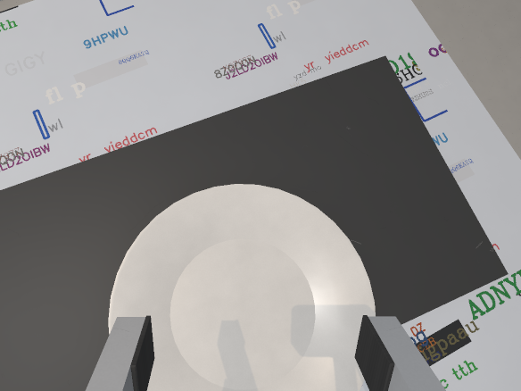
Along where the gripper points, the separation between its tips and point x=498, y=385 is 10 centimetres.
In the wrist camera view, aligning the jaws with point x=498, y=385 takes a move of 22 centimetres right and 15 centimetres down.
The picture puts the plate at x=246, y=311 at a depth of 29 centimetres.
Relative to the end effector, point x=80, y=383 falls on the left.
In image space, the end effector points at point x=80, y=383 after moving down.
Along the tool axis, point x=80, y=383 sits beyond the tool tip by 9 centimetres.
